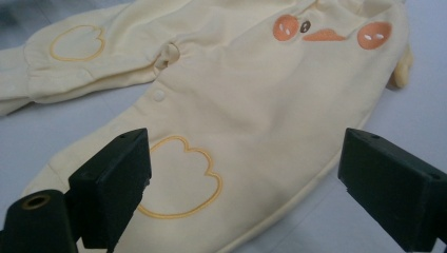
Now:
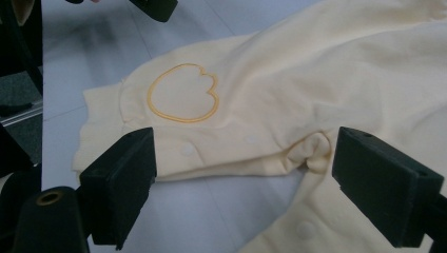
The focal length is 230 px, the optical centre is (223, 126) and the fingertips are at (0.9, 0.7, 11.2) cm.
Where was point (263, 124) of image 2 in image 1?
[139, 52]
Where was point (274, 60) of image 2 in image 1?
[149, 14]
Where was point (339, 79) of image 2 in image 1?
[195, 17]
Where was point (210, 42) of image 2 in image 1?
[99, 10]
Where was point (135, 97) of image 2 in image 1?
[38, 50]
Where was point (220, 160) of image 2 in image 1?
[105, 74]
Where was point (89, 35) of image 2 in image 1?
out of view
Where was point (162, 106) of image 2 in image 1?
[62, 53]
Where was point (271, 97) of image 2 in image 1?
[145, 35]
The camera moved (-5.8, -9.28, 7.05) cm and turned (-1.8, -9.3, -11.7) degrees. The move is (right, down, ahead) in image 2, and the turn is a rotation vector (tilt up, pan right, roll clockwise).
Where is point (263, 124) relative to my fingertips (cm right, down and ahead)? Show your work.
In image 1: (139, 52)
Lens distortion: small
With the camera's turn undone = (139, 52) rotated by (1.8, 9.3, 11.7) degrees = (195, 36)
Parallax in y = 36 - 124 = -88 px
Pixels from centre = 36 - 126 = -90 px
Depth = (focal length * move down - pixels from centre * move ahead) / parallax = (230 * (-9.28) - (-90) * 7.05) / (-88) = (-2134.4 - (-634.5)) / (-88) = -1499.9 / (-88) = 17.0 cm
Right of the camera = (x - centre x) * depth / focal length = (263 - 223) * 17.0 / 230 = 3.0 cm
Down from the camera = (y - centre y) * depth / focal length = (124 - 126) * 17.0 / 230 = -0.1 cm
From the fingertips = (right, down, depth) - fingertips = (3.0, -0.1, 17.0) - (0.9, 0.7, 11.2) = (2.1, -0.8, 5.8) cm
Is that point where the fingertips would close? no
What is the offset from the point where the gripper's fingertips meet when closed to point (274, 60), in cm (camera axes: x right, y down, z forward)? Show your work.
In image 1: (149, 14)
Lens distortion: small
With the camera's turn undone = (149, 14) rotated by (1.8, 9.3, 11.7) degrees = (212, 0)
Parallax in x = 212 - 274 = -62 px
Pixels from centre = 212 - 223 = -11 px
Depth = (focal length * move right - pixels from centre * move ahead) / parallax = (230 * (-5.8) - (-11) * 7.05) / (-62) = (-1334 - (-77.55)) / (-62) = -1256.45 / (-62) = 20.3 cm
Right of the camera = (x - centre x) * depth / focal length = (274 - 223) * 20.3 / 230 = 4.5 cm
Down from the camera = (y - centre y) * depth / focal length = (60 - 126) * 20.3 / 230 = -5.8 cm
From the fingertips = (right, down, depth) - fingertips = (4.5, -5.8, 20.3) - (0.9, 0.7, 11.2) = (3.6, -6.5, 9.1) cm
Is that point where the fingertips would close? no
